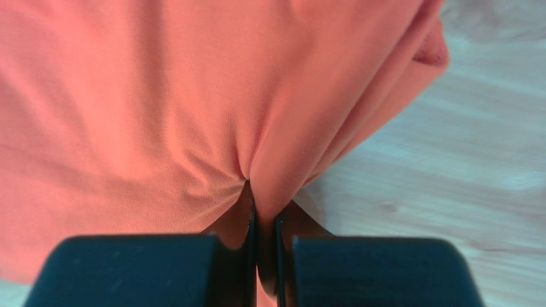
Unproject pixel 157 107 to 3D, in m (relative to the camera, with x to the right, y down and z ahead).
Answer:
(-0.057, -0.023, 0.140)

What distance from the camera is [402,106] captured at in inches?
5.15

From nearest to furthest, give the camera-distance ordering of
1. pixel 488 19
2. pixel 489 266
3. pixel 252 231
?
pixel 252 231
pixel 488 19
pixel 489 266

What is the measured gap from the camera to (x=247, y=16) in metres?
0.123

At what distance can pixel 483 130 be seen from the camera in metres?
0.132

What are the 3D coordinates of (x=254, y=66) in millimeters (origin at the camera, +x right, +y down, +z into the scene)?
(-7, -40, 129)

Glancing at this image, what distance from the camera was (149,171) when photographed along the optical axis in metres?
0.152

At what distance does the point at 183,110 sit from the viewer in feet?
0.456

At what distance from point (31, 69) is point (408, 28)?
18.5 centimetres

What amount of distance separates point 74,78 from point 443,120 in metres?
0.188

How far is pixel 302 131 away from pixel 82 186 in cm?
13.5

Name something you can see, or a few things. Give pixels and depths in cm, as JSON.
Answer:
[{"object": "orange cloth", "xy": [160, 96], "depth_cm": 13.8}]

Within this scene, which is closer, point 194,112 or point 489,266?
point 194,112

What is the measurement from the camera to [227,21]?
0.409 feet

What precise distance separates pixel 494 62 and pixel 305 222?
0.112 m

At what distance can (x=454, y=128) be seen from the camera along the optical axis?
0.133m

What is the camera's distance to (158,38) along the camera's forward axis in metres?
0.130
